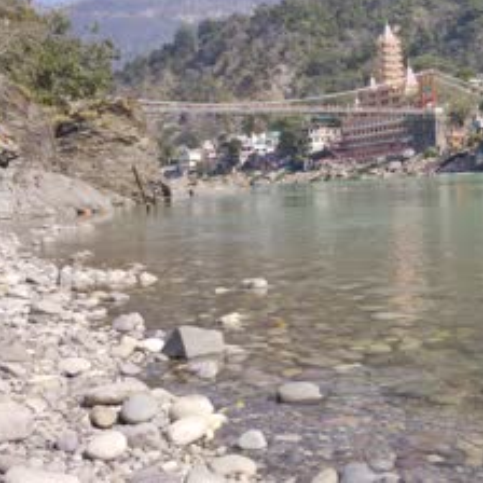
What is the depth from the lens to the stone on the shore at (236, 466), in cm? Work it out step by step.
Opposite edges: (209, 464), (257, 465)
Real size across the view ≈ 22.1 cm
Size in pixels = √((257 - 209)² + (465 - 464)²) = 48 px
Focal length ≈ 850 px
Depth = focal length × real size / size in pixels = 850 × 22.1 / 48 = 391.4 cm
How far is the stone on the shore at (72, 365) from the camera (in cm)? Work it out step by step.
Opposite edges: (57, 368), (91, 365)
Real size across the view ≈ 22.1 cm
Size in pixels = √((91 - 57)² + (368 - 365)²) = 34 px
Depth = focal length × real size / size in pixels = 850 × 22.1 / 34 = 552.5 cm
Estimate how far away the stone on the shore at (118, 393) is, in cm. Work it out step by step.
Opposite edges: (80, 402), (145, 384)
Real size across the view ≈ 37.2 cm
Size in pixels = √((145 - 80)² + (402 - 384)²) = 67 px
Depth = focal length × real size / size in pixels = 850 × 37.2 / 67 = 471.9 cm
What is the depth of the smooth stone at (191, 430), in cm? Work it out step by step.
Opposite edges: (168, 437), (208, 422)
Real size across the view ≈ 21.8 cm
Size in pixels = √((208 - 168)² + (437 - 422)²) = 43 px
Depth = focal length × real size / size in pixels = 850 × 21.8 / 43 = 430.9 cm
